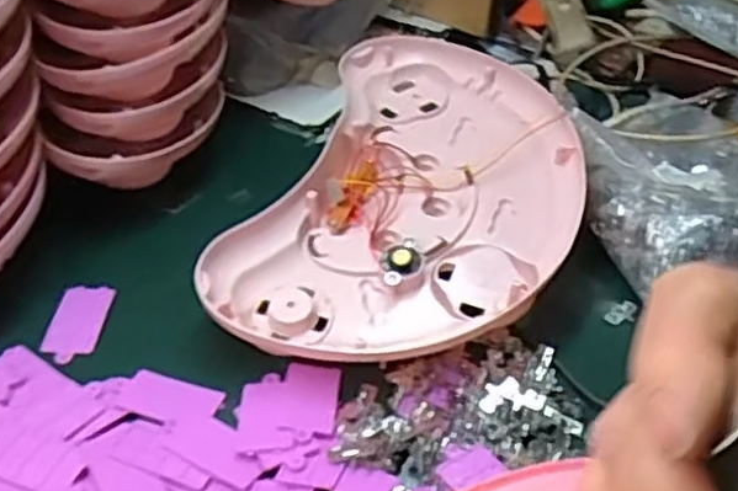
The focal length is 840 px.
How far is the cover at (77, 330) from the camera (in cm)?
56.4
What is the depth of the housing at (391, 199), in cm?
61.3
